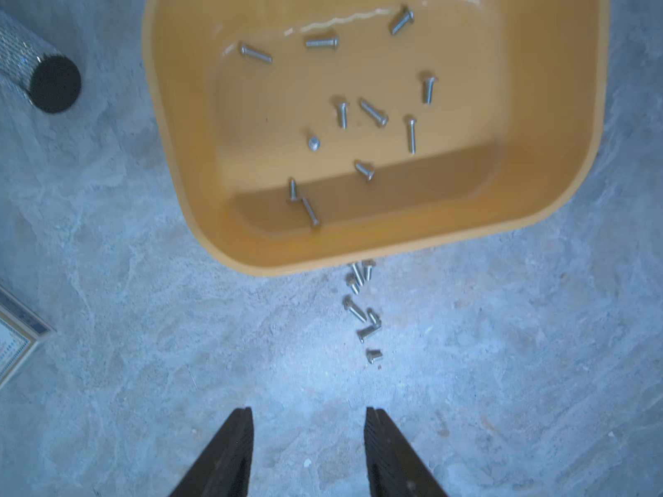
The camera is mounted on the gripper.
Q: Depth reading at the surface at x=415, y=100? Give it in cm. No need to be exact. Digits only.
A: 21
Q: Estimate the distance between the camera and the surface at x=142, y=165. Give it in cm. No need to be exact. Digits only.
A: 20
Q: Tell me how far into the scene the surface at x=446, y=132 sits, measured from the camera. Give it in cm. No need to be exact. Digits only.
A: 22
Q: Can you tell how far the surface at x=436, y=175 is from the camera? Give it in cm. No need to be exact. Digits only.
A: 22
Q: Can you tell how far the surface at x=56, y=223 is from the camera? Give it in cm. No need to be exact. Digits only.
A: 20
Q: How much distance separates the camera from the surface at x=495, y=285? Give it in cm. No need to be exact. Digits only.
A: 25
